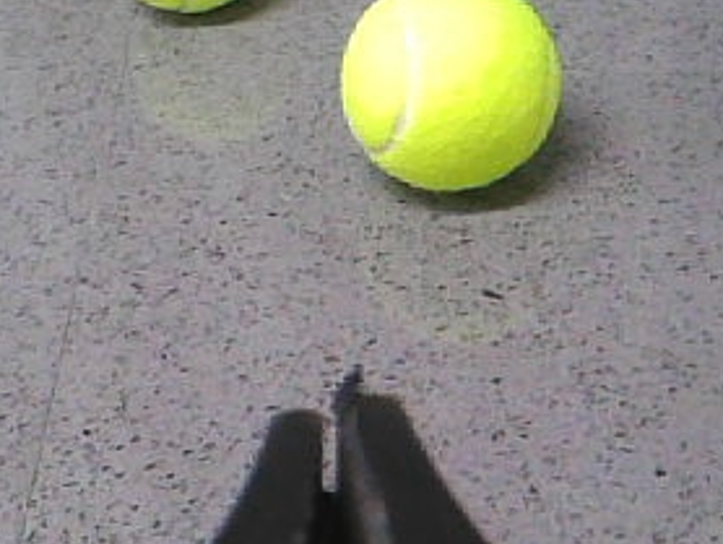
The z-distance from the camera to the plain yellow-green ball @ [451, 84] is 36 centimetres.
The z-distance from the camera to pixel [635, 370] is 34 centimetres.
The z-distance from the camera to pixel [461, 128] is 37 centimetres.
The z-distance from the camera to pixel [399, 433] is 11 centimetres.
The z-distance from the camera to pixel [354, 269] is 38 centimetres.
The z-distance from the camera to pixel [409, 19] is 37 centimetres.
